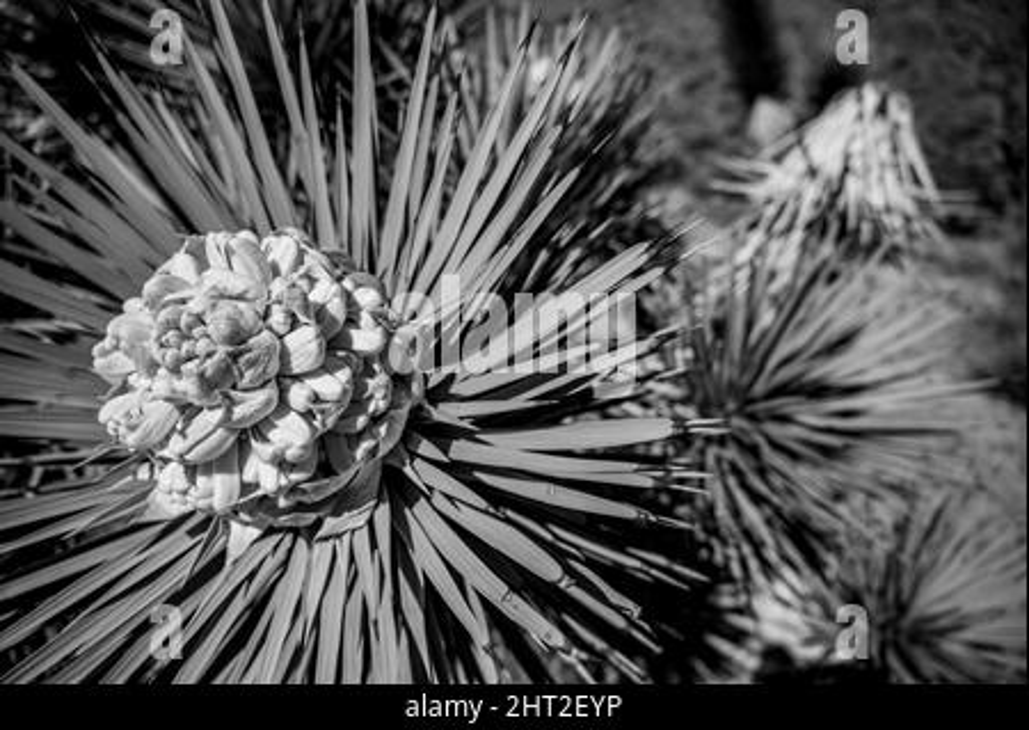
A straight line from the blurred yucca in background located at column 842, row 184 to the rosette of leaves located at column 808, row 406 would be 12 in long.
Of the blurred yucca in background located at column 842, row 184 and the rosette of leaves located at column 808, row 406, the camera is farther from the blurred yucca in background.
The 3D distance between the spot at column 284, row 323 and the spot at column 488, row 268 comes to 6 in.
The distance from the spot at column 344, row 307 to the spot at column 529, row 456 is 7 in.
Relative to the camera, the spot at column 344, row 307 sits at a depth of 30 in.
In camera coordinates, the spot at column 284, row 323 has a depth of 30 in.
